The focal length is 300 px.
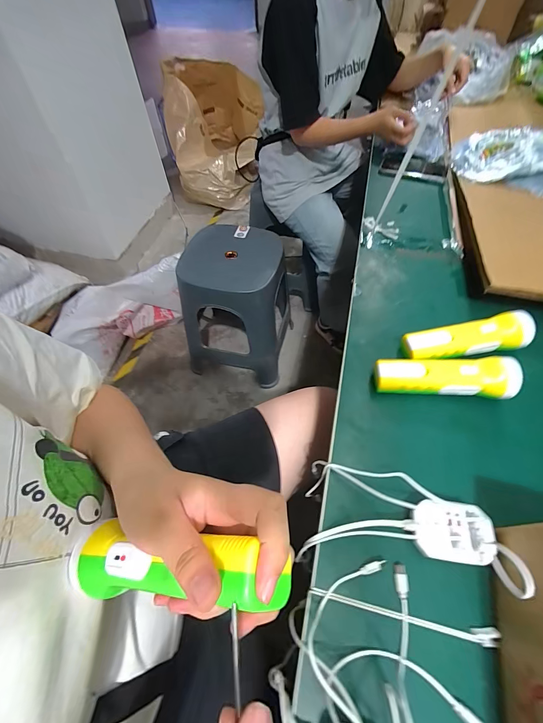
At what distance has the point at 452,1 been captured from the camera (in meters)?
1.197

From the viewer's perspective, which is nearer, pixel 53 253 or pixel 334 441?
pixel 334 441

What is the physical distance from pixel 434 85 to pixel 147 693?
1.528m

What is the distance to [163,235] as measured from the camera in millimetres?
1726

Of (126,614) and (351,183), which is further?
(351,183)

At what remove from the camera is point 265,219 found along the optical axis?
3.930 ft

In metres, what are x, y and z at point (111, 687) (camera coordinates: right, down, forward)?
(-0.140, 0.286, 0.265)

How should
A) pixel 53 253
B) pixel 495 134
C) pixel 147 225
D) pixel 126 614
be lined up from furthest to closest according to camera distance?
1. pixel 147 225
2. pixel 53 253
3. pixel 495 134
4. pixel 126 614

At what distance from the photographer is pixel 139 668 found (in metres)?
0.284

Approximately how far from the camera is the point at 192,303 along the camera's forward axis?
0.965m

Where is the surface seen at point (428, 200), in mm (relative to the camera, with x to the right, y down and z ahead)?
(371, -380, 715)

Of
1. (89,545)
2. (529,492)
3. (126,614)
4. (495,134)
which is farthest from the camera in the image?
(495,134)

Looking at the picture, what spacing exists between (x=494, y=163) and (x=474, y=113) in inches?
15.71

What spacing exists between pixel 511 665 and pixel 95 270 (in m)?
2.047

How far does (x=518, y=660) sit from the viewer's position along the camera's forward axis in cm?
24.8

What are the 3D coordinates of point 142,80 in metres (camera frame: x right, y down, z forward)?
(-0.800, -1.748, 1.879)

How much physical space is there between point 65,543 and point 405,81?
1.414m

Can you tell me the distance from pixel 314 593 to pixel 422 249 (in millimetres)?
594

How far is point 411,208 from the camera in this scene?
0.688 meters

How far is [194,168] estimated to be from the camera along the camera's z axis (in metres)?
1.898

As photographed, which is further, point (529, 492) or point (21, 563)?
point (529, 492)

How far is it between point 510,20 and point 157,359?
2036 mm

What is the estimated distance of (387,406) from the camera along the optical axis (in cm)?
40.7
